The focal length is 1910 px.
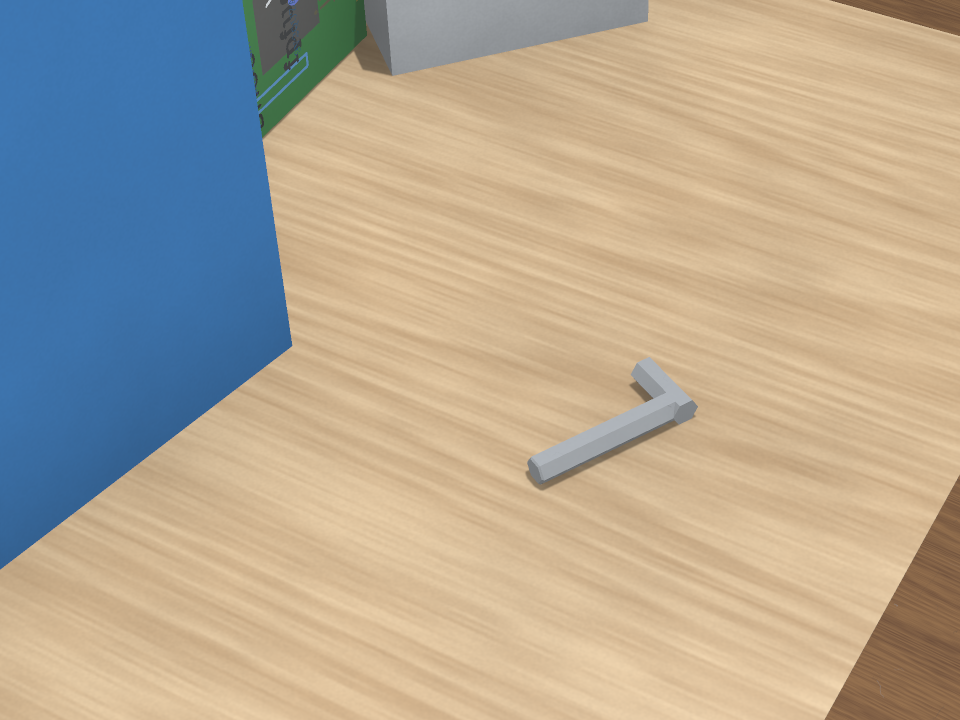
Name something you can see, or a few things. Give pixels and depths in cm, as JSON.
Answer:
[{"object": "hex key", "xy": [620, 426], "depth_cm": 37.5}]

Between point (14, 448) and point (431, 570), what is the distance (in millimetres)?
80

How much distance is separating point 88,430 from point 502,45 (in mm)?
166

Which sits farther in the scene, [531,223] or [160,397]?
[531,223]

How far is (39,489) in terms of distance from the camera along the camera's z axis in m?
0.360

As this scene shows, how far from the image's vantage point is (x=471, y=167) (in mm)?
445

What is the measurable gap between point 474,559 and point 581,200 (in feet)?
0.355

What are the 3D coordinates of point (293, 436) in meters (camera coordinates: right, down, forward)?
(-0.038, 0.015, 0.384)

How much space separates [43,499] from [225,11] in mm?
99

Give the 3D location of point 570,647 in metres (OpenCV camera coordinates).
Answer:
(0.016, 0.052, 0.344)

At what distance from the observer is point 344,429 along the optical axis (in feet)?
1.264

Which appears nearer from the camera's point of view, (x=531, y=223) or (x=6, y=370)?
(x=6, y=370)

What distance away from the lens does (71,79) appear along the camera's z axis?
0.320 m

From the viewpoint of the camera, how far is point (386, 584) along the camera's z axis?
0.356 meters

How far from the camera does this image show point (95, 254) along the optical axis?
34.4 centimetres

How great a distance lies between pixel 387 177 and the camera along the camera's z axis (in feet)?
1.455

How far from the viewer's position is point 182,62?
0.339m

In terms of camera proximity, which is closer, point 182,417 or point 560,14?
point 182,417
